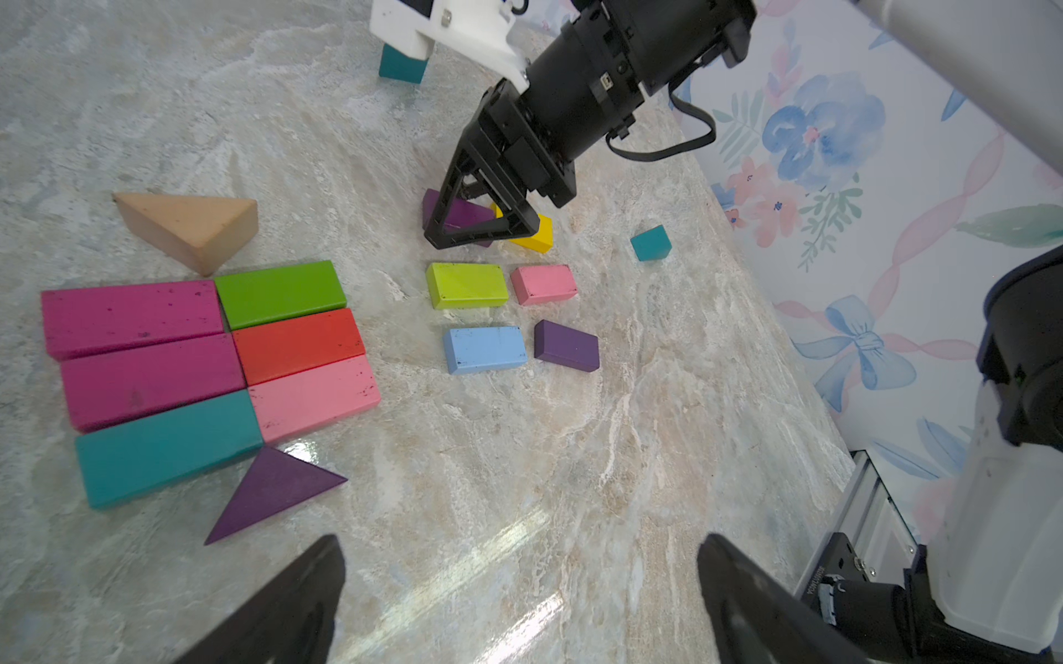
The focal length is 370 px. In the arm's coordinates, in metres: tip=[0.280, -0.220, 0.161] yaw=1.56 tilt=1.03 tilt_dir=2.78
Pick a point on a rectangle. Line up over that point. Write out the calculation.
Rectangle: at (230, 356)
Spot straight below the gripper: (390, 543)
Offset right in the image ≈ -0.097 m
Offset up in the image ≈ 0.081 m
Image right, in the arm's axes = (cos(yaw), sin(yaw)) = (cos(1.56), sin(1.56)) = (0.011, 1.000)
Image up, in the arm's axes = (-sin(yaw), cos(yaw)) = (-1.000, 0.011)
Move = offset right * image right + offset up * image up = -0.097 * (0.011, 1.000) + 0.081 * (-1.000, 0.011) = (-0.082, -0.096) m
Goal = tip + move = (0.280, -0.220) + (-0.082, -0.096) = (0.198, -0.316) m
Length of the move = sqrt((-0.082)^2 + (-0.096)^2) = 0.126 m
Already lined up (within 0.02 m)? 0.126 >= 0.02, so no
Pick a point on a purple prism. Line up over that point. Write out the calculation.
Purple prism: at (271, 493)
Spot straight below the gripper: (390, 543)
Offset right in the image ≈ -0.063 m
Offset up in the image ≈ 0.019 m
Image right, in the arm's axes = (cos(yaw), sin(yaw)) = (cos(1.56), sin(1.56)) = (0.011, 1.000)
Image up, in the arm's axes = (-sin(yaw), cos(yaw)) = (-1.000, 0.011)
Move = offset right * image right + offset up * image up = -0.063 * (0.011, 1.000) + 0.019 * (-1.000, 0.011) = (-0.020, -0.063) m
Goal = tip + move = (0.280, -0.220) + (-0.020, -0.063) = (0.260, -0.283) m
Length of the move = sqrt((-0.020)^2 + (-0.063)^2) = 0.066 m
Already lined up (within 0.02 m)? 0.066 >= 0.02, so no
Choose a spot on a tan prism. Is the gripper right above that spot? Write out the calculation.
Tan prism: at (190, 227)
Spot straight below the gripper: (390, 543)
Offset right in the image ≈ -0.127 m
Offset up in the image ≈ 0.134 m
Image right, in the arm's axes = (cos(yaw), sin(yaw)) = (cos(1.56), sin(1.56)) = (0.011, 1.000)
Image up, in the arm's axes = (-sin(yaw), cos(yaw)) = (-1.000, 0.011)
Move = offset right * image right + offset up * image up = -0.127 * (0.011, 1.000) + 0.134 * (-1.000, 0.011) = (-0.135, -0.126) m
Goal = tip + move = (0.280, -0.220) + (-0.135, -0.126) = (0.145, -0.346) m
Length of the move = sqrt((-0.135)^2 + (-0.126)^2) = 0.185 m
Lined up (within 0.02 m)? 0.185 >= 0.02, so no
